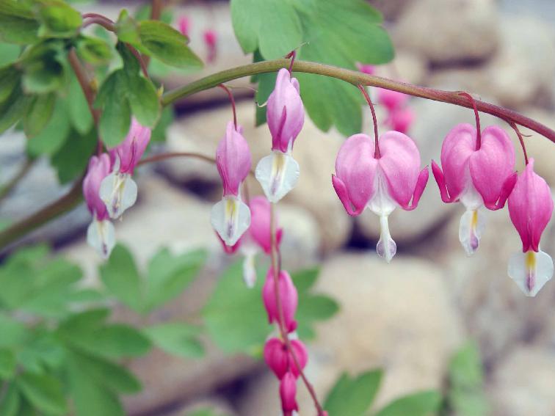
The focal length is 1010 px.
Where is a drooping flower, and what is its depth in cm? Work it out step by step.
Pixel: (530, 230)
Edges: (530, 160), (530, 295)
Apparent size = 295 - 160 = 135 px
Physical size ≈ 3.1 cm
Depth = focal length · physical size / apparent size = 1010 · 3.1 / 135 = 23.2 cm
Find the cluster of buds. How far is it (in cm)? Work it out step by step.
Pixel: (113, 185)
Edges: (92, 246), (135, 119)
Apparent size = √((135 - 92)² + (246 - 119)²) = 134 px
Physical size ≈ 3.3 cm
Depth = focal length · physical size / apparent size = 1010 · 3.3 / 134 = 24.9 cm
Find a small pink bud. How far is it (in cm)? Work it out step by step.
Pixel: (285, 111)
Edges: (283, 152), (285, 69)
Apparent size = √((285 - 283)² + (152 - 69)²) = 83 px
Physical size ≈ 1.9 cm
Depth = focal length · physical size / apparent size = 1010 · 1.9 / 83 = 23.1 cm
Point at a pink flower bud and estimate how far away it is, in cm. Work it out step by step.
Pixel: (379, 180)
Edges: (369, 137), (388, 260)
Apparent size = √((388 - 369)² + (260 - 137)²) = 124 px
Physical size ≈ 2.9 cm
Depth = focal length · physical size / apparent size = 1010 · 2.9 / 124 = 23.6 cm
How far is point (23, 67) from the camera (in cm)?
24.4
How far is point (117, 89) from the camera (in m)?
0.250
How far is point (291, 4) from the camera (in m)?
0.274
